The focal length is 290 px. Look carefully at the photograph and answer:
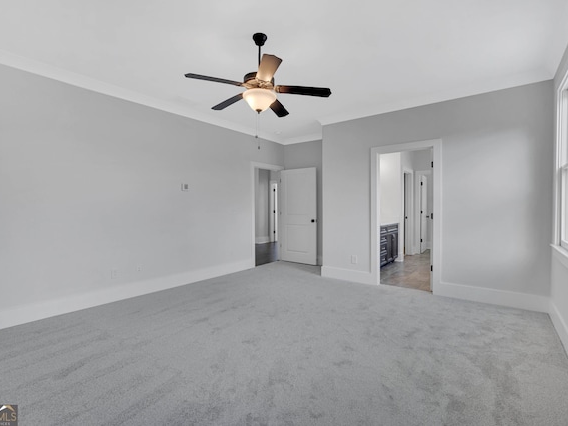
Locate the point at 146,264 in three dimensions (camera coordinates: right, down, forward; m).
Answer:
(-1.91, 0.71, 3.93)

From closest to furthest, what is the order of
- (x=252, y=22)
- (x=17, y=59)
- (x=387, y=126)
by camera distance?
(x=252, y=22) < (x=17, y=59) < (x=387, y=126)

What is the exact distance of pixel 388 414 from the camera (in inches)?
65.7

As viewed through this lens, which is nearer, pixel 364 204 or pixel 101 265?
pixel 101 265

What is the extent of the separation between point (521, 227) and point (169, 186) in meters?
4.52

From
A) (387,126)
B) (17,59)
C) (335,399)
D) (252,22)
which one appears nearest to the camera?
(335,399)

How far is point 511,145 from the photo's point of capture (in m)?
3.48

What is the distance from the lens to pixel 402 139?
4.24 meters

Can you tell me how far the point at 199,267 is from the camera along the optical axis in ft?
15.2

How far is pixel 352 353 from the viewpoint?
7.73ft

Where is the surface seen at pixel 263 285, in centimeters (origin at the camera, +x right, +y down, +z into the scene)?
(-33, 110, 436)

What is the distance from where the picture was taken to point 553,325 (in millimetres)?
2946

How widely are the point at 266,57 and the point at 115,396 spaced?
2.49m

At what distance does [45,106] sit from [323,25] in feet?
9.82

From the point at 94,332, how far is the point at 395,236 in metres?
5.37

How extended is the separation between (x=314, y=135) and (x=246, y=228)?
2376mm

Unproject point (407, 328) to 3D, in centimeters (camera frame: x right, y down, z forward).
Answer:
(119, 112, 287)

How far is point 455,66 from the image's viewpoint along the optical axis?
319 cm

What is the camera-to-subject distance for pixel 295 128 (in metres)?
5.52

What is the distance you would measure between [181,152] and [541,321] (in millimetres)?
4851

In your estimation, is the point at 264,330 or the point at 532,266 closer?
the point at 264,330

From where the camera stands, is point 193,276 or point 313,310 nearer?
point 313,310

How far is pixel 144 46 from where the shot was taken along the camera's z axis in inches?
106
